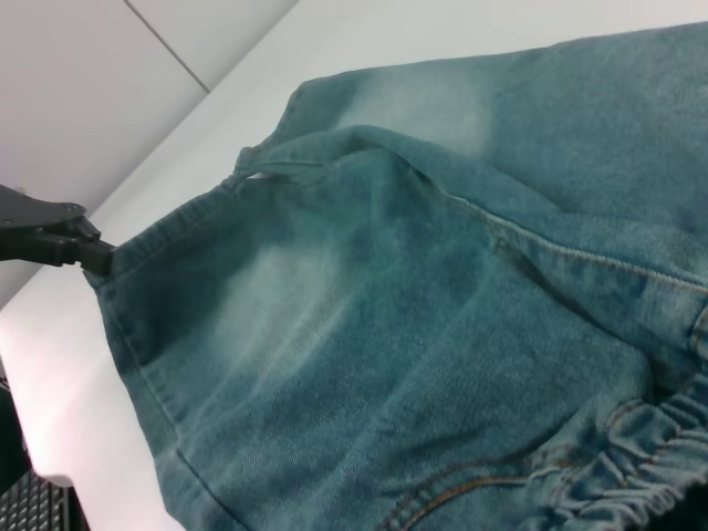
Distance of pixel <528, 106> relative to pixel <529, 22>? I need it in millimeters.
Approx. 121 mm
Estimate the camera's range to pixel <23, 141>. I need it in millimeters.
Approx. 798 mm
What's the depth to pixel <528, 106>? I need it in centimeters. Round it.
Approx. 39 cm
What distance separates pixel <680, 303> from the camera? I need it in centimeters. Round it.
Approx. 25 cm
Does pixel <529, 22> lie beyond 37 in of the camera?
No
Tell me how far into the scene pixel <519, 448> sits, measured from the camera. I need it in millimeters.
Approx. 254 mm
